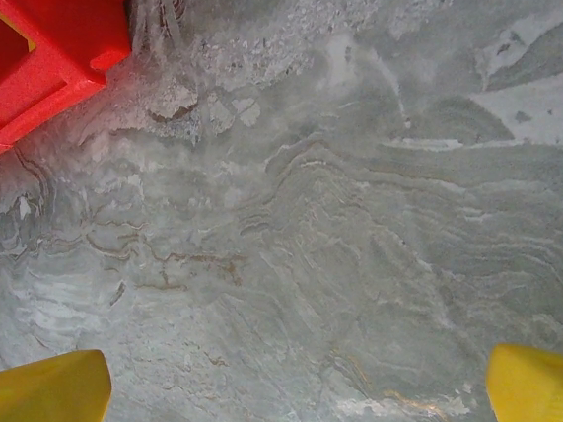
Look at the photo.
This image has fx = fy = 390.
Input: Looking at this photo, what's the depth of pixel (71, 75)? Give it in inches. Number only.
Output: 7.4
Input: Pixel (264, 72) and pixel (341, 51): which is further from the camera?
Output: pixel (264, 72)
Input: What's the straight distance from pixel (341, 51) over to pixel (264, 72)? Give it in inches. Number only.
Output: 1.4
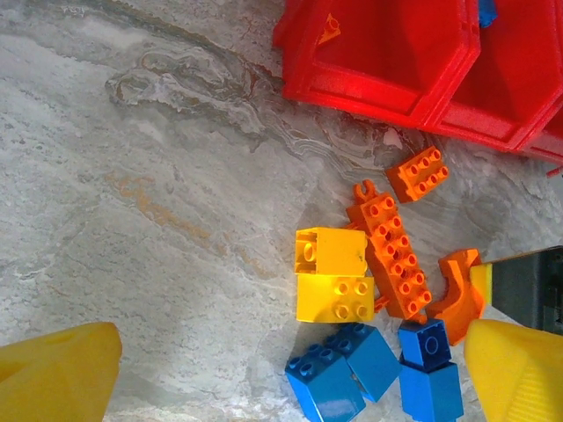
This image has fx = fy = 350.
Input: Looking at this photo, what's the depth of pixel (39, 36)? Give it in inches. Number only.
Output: 7.8
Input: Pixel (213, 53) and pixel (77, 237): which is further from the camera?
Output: pixel (213, 53)
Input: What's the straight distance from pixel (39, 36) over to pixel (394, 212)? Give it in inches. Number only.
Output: 10.2
